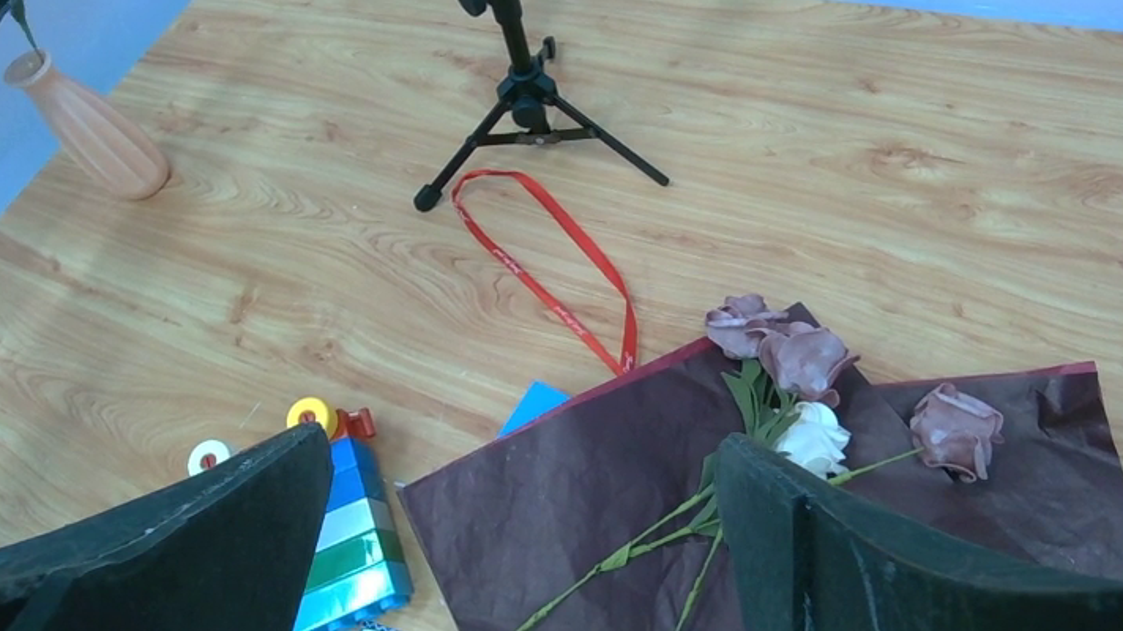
Does moving the vase to the image centre require decreasing its x-coordinate?
no

At a constant speed, which of the vase or the smaller purple rose located at (955, 421) would the camera reach sooner if heading straight for it?
the smaller purple rose

To tow the vase farther from the smaller purple rose located at (955, 421), which way should the robot drag it, right or left?
left

Sweeping a ruler's edge bottom-to-top across the picture, which object does it meet first, the smaller purple rose located at (955, 421) or the vase?
the smaller purple rose

